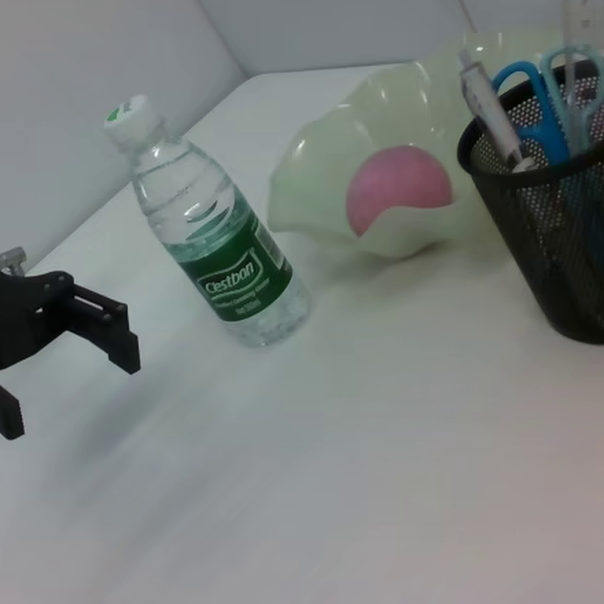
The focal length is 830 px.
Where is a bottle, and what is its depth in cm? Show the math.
Position in the image: (199, 216)
Opposite edges: (118, 107), (289, 335)
Size in the image = √((289 - 118)² + (335 - 107)²) = 285 px
True size ≈ 18.0 cm
Distance from the camera = focal length · true size / size in the image = 830 · 18.0 / 285 = 52.4 cm
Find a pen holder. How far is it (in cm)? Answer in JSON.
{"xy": [563, 216], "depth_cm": 35.0}
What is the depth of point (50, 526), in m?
0.53
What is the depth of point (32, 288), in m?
0.45
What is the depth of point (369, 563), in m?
0.37
